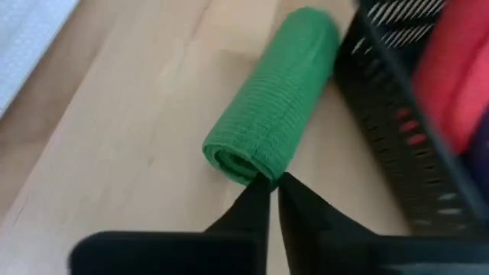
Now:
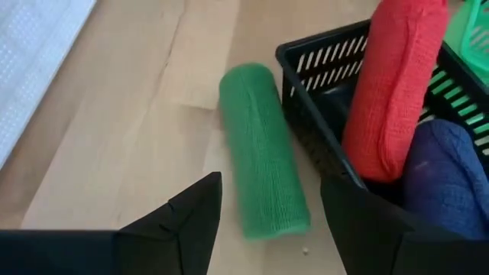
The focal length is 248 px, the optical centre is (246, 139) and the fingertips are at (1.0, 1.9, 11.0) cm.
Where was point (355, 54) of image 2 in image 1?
[427, 17]
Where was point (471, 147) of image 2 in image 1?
out of view
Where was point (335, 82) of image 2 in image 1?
[402, 44]
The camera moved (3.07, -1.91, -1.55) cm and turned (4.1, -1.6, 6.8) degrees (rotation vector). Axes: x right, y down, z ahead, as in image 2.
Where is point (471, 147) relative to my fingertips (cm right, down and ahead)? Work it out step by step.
Same point in image 1: out of view, so can't triangulate
Estimated depth ≈ 14.0 cm
Right of the camera = (x - centre x) × depth / focal length = (471 - 246) × 14.0 / 248 = 12.7 cm
Down from the camera = (y - centre y) × depth / focal length = (147 - 139) × 14.0 / 248 = 0.5 cm
Offset = (right, down, depth) - fingertips = (12.7, 0.5, 14.0) - (1.0, 1.9, 11.0) = (11.7, -1.4, 3.0) cm
Between the fingers? no
